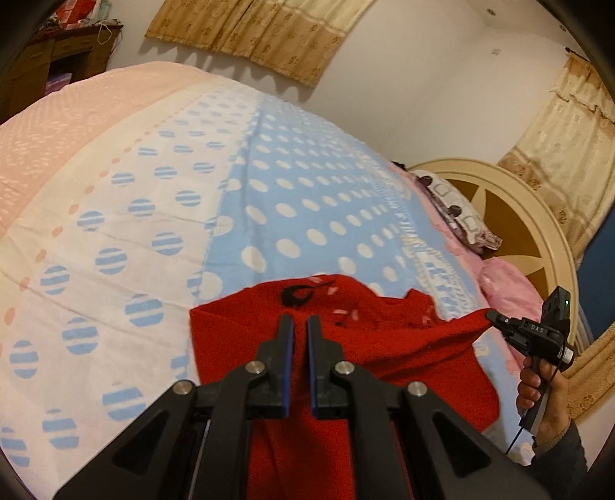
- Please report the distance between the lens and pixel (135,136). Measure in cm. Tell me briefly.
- The range from the camera to pixel (135,136) is 24.6 cm.
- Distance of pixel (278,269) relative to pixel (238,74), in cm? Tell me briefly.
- The segment joining pixel (238,74) and pixel (278,269) has a length of 195.8 cm.
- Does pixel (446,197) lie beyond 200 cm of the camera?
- No.
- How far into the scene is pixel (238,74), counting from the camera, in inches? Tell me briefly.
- In camera coordinates, pixel (238,74) has a depth of 54.3 in.
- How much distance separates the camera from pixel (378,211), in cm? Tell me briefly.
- Pixel (378,211) appears at a camera distance of 49.9 cm.
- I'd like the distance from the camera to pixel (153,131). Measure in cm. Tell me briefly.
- In camera coordinates, pixel (153,131) has a depth of 27.6 cm.
